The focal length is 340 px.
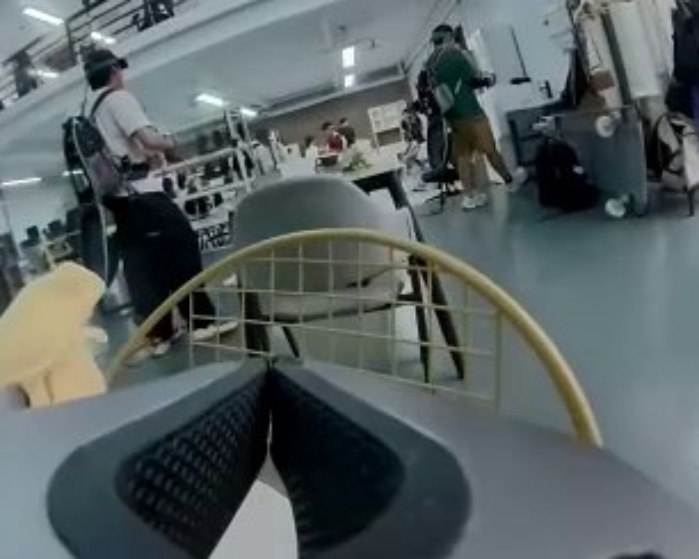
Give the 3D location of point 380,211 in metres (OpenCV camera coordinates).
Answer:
(0.071, -0.149, 0.764)

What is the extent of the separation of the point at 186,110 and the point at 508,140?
185.32 inches

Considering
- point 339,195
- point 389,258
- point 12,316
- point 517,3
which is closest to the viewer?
point 12,316

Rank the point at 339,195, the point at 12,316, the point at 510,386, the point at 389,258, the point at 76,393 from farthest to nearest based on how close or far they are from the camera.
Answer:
1. the point at 510,386
2. the point at 389,258
3. the point at 339,195
4. the point at 76,393
5. the point at 12,316

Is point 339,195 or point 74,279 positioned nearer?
point 74,279

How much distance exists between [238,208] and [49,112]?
181.80 inches

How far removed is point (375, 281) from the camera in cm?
99.5

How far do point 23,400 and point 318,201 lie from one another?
581 mm

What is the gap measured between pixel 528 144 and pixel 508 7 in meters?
1.52

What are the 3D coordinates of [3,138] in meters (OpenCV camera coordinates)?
(-4.829, -1.696, 3.010)

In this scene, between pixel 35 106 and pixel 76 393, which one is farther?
pixel 35 106

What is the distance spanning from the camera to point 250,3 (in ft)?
8.77

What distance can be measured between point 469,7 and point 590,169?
3.11 meters

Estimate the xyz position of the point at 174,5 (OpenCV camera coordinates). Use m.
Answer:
(-2.040, -3.260, 2.892)

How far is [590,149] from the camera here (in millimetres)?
2173

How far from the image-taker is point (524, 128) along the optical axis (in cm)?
318.1

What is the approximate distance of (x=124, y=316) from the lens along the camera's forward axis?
234.4cm

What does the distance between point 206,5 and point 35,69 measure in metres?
3.04

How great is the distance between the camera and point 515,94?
10.574ft

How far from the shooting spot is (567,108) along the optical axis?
252.8 centimetres

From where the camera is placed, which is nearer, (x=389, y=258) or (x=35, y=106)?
(x=389, y=258)

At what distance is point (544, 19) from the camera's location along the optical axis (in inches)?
96.51

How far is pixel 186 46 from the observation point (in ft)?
9.33
